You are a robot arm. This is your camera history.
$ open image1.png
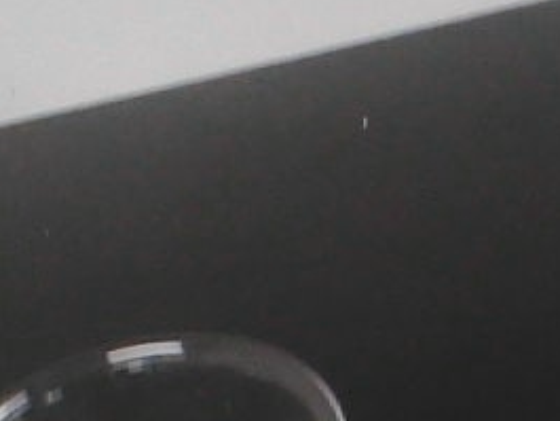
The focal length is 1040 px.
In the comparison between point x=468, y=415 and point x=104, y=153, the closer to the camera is point x=468, y=415.
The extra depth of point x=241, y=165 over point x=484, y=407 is 19.3 centimeters.
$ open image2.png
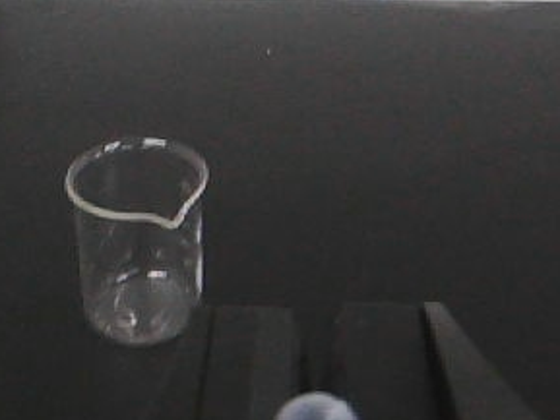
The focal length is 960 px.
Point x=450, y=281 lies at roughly 58.6 centimeters from the camera.
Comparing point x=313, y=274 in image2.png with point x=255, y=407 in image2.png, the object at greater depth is point x=313, y=274 in image2.png.
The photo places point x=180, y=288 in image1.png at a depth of 40.9 centimeters.
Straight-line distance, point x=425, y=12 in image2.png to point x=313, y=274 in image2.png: 42.4 centimeters.
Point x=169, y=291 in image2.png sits 51.4 centimeters from the camera.
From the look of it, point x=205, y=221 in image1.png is 45.8 centimeters from the camera.
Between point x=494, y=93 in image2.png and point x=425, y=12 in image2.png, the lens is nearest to point x=494, y=93 in image2.png.
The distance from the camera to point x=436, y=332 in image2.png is 11.2 centimeters.
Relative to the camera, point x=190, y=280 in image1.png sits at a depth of 41.2 centimeters.
